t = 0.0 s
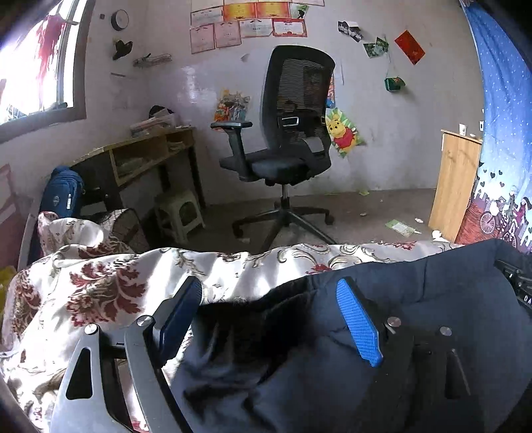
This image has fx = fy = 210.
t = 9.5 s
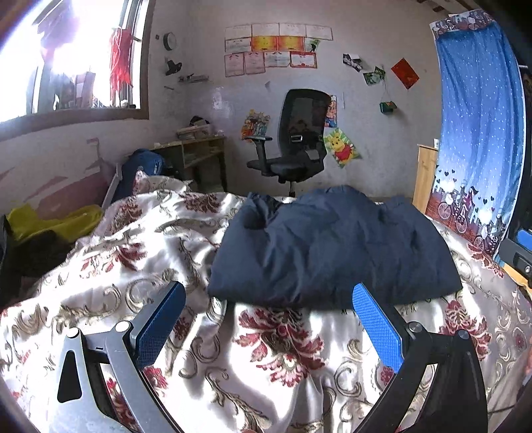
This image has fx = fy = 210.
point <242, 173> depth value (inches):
82.3
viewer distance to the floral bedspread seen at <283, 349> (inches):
9.9
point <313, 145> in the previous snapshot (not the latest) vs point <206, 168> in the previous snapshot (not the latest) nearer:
point <313, 145> in the previous snapshot (not the latest)
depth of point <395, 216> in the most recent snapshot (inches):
17.7
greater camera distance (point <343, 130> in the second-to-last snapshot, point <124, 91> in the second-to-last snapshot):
point <343, 130> in the second-to-last snapshot
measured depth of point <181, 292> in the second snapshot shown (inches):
4.1
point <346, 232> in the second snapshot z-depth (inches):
13.3
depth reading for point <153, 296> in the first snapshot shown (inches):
10.8
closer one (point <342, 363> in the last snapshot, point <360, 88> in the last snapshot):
point <342, 363> in the last snapshot
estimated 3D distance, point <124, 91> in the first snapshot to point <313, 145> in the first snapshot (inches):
50.8
